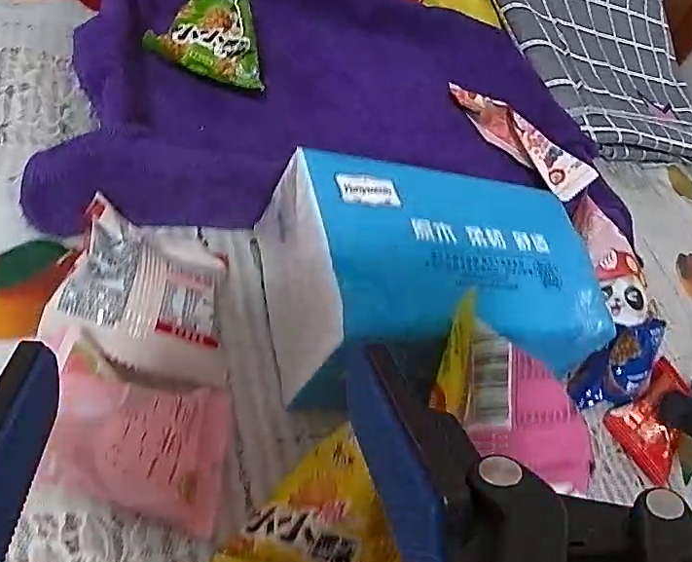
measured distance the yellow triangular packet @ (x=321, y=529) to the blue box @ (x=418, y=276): 9.5 centimeters
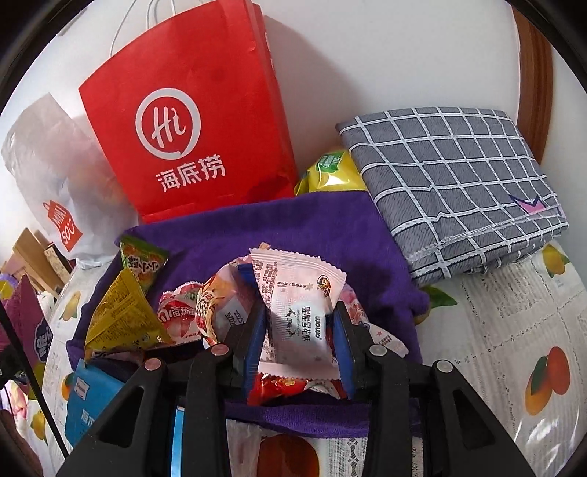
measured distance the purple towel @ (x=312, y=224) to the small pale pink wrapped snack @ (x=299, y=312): 14.6 centimeters
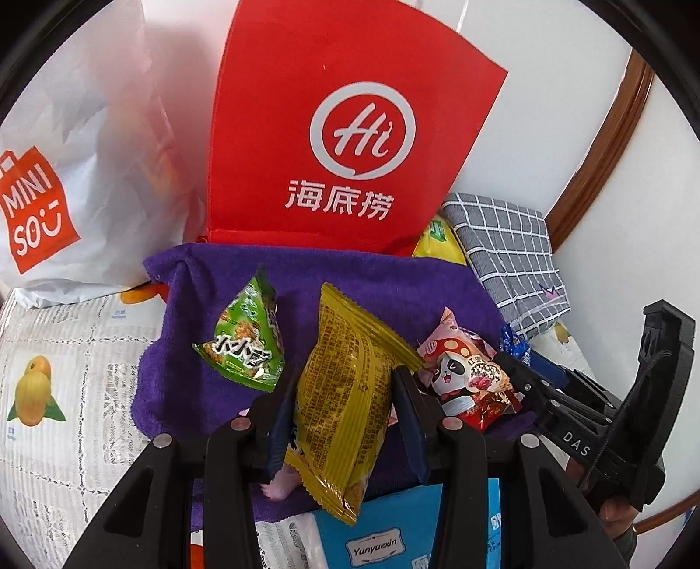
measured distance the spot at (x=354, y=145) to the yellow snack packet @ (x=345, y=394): 17.8 centimeters
